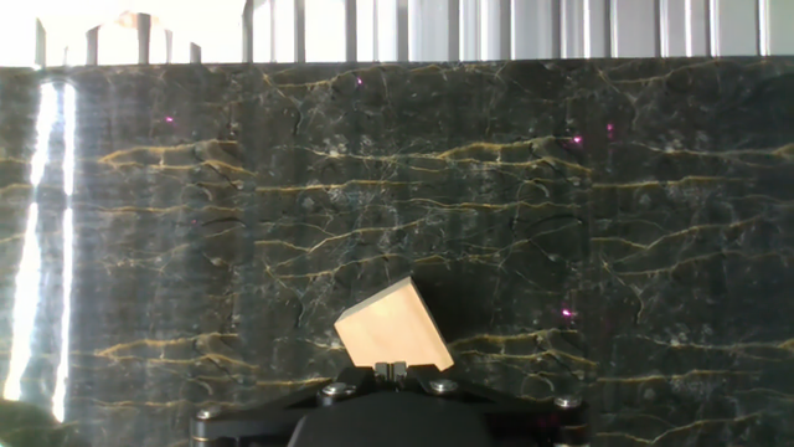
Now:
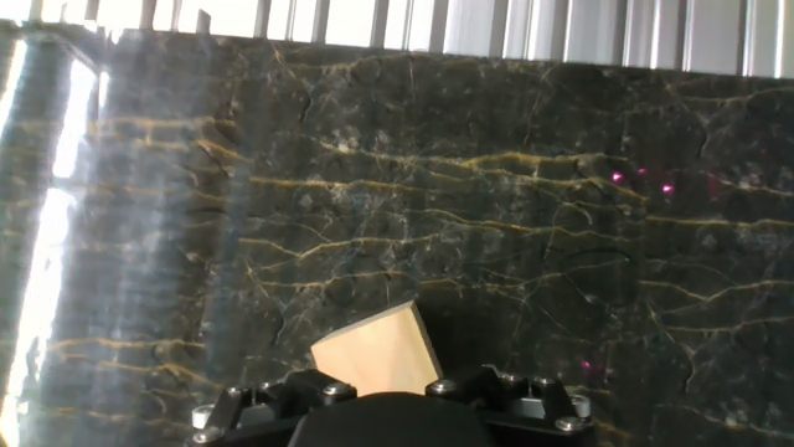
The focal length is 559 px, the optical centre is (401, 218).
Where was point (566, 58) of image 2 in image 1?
[514, 57]
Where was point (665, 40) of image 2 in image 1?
[595, 33]
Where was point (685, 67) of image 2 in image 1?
[613, 55]
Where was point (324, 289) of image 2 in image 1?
[333, 276]
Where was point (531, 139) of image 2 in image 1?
[492, 130]
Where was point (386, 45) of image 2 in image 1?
[359, 59]
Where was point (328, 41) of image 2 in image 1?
[308, 60]
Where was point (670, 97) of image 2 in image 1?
[602, 82]
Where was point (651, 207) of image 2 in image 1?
[596, 177]
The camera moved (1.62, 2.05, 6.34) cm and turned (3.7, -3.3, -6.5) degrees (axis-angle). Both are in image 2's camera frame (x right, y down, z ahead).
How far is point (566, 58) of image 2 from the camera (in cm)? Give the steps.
Same point in image 1: (514, 57)
Lens distortion: small
With the camera's turn undone = (514, 57) rotated by (-3.7, 3.3, 6.5) degrees = (561, 109)
Parallax in y = 109 - 58 = 51 px
Pixels from centre = 109 - 218 = -109 px
Depth = (focal length * move down - pixels from centre * move ahead) / parallax = (559 * 2.05 - (-109) * 6.34) / 51 = (1145.95 - (-691.06)) / 51 = 1837.01 / 51 = 36.0 cm
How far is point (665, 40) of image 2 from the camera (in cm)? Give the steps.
Same point in image 1: (595, 33)
Lens distortion: small
With the camera's turn undone = (595, 33) rotated by (-3.7, 3.3, 6.5) degrees = (646, 93)
Parallax in y = 93 - 40 = 53 px
Pixels from centre = 93 - 218 = -125 px
Depth = (focal length * move down - pixels from centre * move ahead) / parallax = (559 * 2.05 - (-125) * 6.34) / 53 = (1145.95 - (-792.5)) / 53 = 1938.45 / 53 = 36.6 cm
